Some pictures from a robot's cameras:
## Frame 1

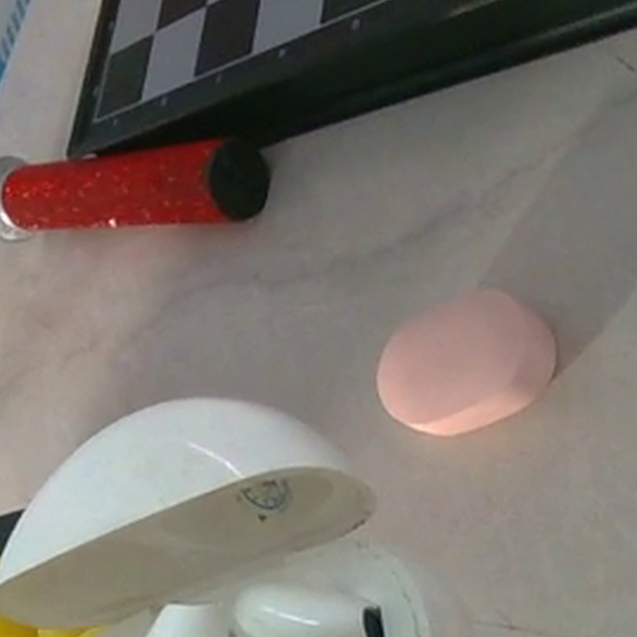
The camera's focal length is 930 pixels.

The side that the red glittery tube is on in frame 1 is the left.
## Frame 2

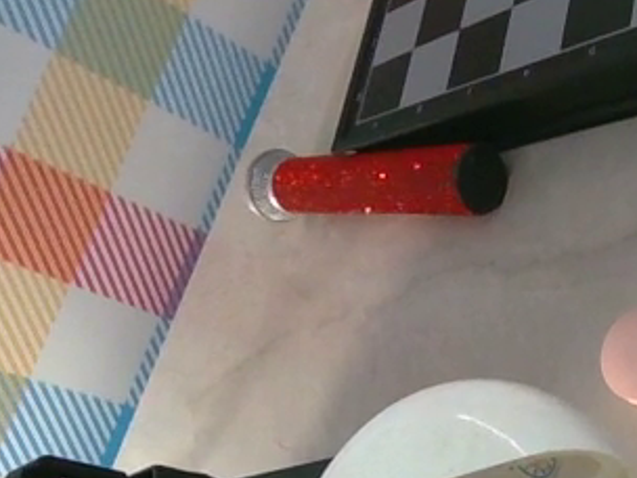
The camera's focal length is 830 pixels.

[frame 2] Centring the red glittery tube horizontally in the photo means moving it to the left.
